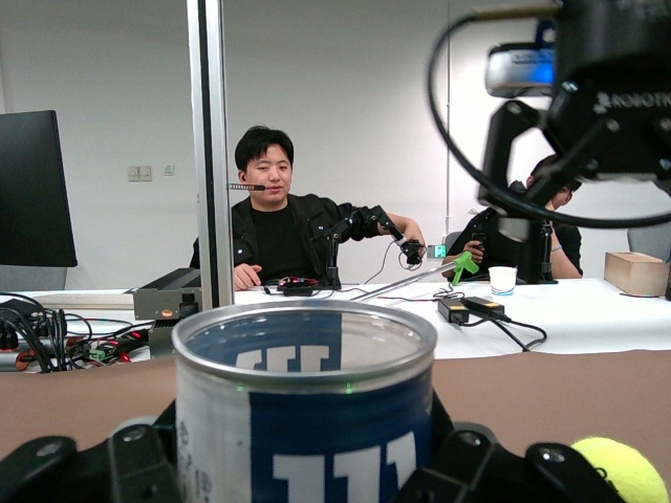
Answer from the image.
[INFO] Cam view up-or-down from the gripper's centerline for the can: Up.
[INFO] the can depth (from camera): 9 cm.
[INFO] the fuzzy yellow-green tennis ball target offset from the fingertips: Right 21 cm / down 10 cm / forward 12 cm.
